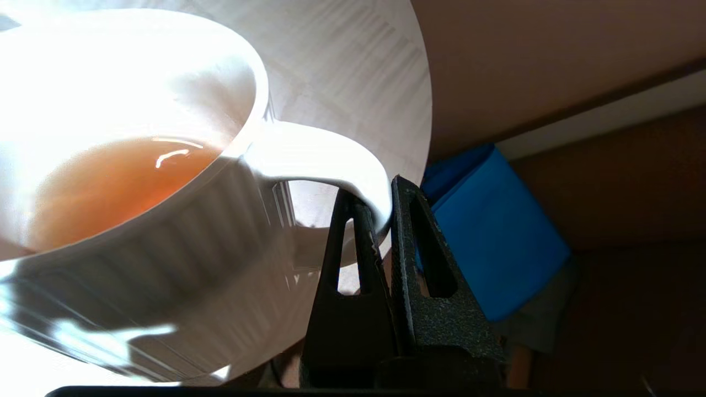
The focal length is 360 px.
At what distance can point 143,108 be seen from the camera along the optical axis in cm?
11.6

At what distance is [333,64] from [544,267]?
57.7cm

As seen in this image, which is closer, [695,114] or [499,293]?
[695,114]

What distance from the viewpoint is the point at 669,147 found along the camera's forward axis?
0.494m

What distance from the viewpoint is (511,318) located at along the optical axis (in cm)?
72.5

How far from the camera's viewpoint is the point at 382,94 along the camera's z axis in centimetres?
36.1

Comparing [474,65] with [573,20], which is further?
[474,65]

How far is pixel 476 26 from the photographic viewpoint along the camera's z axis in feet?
1.705

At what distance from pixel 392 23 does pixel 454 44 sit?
21.0 centimetres

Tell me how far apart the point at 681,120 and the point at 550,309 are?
415 millimetres

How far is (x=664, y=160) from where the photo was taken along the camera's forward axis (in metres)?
0.510

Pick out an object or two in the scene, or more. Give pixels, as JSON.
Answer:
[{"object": "cup", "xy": [165, 248]}]

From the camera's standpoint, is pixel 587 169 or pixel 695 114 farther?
pixel 587 169

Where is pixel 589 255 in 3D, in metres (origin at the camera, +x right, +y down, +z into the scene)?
(0.504, 0.113, 0.749)

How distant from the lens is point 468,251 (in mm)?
639

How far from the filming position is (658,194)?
0.559 m

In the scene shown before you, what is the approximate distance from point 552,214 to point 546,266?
0.345 feet

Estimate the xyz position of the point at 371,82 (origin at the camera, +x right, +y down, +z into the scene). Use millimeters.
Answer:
(19, -120, 359)
